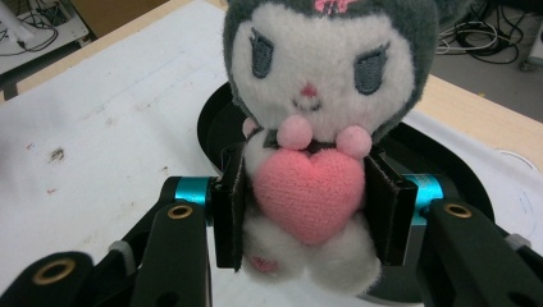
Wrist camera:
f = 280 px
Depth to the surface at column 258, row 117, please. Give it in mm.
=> 87 mm.
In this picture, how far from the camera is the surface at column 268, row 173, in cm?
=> 7.9 cm.
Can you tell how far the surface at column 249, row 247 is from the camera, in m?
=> 0.085 m.
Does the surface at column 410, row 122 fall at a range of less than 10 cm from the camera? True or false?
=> False.
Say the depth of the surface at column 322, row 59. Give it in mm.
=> 70 mm.
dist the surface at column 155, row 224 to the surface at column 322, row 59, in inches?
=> 2.2 in.
